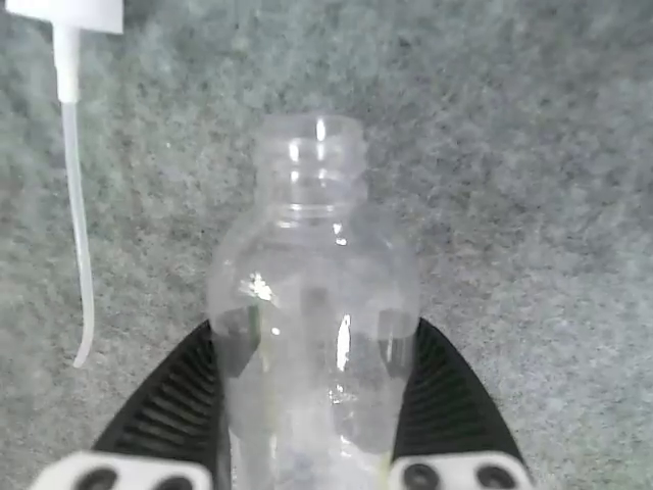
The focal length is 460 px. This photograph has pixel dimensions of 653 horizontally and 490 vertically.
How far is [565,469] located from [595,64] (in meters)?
0.149

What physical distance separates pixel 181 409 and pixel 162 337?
0.073 metres

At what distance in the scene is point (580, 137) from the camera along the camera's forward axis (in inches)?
4.93

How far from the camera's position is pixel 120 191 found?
136 mm

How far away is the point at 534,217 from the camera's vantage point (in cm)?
13.6

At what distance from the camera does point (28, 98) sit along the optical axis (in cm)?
12.5

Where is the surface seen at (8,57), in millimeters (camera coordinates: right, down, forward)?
(-86, -50, 120)

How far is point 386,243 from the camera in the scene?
5.15 inches

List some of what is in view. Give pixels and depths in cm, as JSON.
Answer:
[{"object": "open bottle", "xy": [311, 226], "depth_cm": 12.1}]

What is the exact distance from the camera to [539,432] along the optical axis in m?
0.172

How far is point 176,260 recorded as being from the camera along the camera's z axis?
0.478 ft

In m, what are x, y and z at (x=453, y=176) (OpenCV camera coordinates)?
(0.033, -0.020, 0.131)

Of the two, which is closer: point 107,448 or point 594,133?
point 107,448

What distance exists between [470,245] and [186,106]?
9.1cm

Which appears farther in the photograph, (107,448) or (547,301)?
(547,301)

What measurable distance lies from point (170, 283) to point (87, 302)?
30 millimetres

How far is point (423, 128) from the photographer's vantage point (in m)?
0.125
